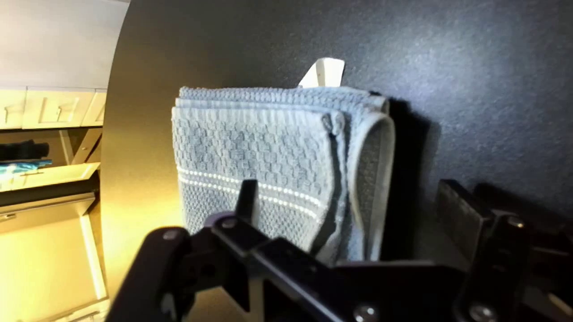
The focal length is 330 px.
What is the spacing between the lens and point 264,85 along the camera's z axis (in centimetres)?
27.1

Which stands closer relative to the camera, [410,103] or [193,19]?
[410,103]

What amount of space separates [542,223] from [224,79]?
26.2 cm

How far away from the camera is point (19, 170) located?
226.0cm

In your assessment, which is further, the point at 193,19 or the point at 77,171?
the point at 77,171

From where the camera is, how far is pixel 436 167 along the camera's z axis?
0.180m

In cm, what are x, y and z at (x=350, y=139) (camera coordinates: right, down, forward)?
(3.4, -1.2, 17.7)

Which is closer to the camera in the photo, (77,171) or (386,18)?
(386,18)

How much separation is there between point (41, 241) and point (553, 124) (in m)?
4.051

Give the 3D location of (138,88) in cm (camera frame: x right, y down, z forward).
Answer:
(-20.8, -10.2, 45.7)

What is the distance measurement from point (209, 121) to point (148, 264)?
7.38 inches

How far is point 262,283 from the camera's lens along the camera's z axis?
95 millimetres

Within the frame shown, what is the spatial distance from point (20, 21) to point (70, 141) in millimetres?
987

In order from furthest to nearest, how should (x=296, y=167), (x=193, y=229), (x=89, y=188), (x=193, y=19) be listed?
(x=89, y=188) → (x=193, y=19) → (x=193, y=229) → (x=296, y=167)

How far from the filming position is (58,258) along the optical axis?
3.273 metres

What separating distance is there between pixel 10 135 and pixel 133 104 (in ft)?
7.218

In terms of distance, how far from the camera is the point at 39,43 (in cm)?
162.6

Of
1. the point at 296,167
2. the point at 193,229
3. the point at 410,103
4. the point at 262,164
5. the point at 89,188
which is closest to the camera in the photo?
the point at 410,103

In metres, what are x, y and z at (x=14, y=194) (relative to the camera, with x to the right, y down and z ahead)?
(-2.272, 0.271, 2.733)

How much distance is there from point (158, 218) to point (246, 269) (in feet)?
1.331

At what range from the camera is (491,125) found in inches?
6.23

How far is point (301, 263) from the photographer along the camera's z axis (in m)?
0.088

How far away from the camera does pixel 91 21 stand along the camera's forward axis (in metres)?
1.854
